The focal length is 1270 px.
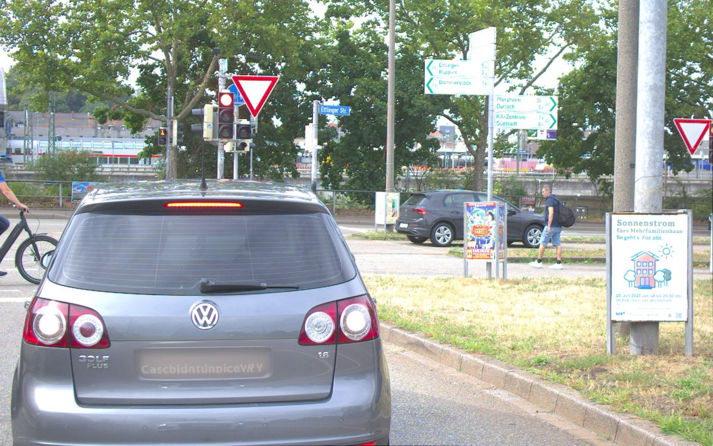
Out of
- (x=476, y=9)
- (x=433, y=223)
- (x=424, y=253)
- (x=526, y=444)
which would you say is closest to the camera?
(x=526, y=444)

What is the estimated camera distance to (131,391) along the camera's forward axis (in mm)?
5349

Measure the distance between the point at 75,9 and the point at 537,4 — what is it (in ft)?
52.0

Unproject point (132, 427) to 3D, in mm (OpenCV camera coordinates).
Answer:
(-922, 863, 5291)

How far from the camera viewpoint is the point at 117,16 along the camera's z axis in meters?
43.5

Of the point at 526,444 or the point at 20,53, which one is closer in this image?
the point at 526,444

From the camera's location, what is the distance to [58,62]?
139ft

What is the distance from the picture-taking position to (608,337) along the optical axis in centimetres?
1174

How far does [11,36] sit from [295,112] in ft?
33.9

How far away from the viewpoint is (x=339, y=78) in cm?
4614

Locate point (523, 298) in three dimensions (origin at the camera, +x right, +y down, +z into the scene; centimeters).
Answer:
(217, 102, 1631)

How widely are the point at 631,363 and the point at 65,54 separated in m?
35.1

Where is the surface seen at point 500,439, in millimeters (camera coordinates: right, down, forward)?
(905, 1357, 7881)

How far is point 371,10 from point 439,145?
5.78 m

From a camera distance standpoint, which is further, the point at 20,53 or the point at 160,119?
the point at 160,119

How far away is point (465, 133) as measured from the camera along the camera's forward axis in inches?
1976

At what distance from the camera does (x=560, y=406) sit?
28.2 feet

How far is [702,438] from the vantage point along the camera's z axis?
7070 millimetres

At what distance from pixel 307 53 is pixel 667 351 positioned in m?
34.2

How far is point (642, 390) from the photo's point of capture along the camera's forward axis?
8623 millimetres

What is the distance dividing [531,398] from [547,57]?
45.2 metres

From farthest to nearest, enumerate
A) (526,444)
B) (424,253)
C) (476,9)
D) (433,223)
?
1. (476,9)
2. (433,223)
3. (424,253)
4. (526,444)
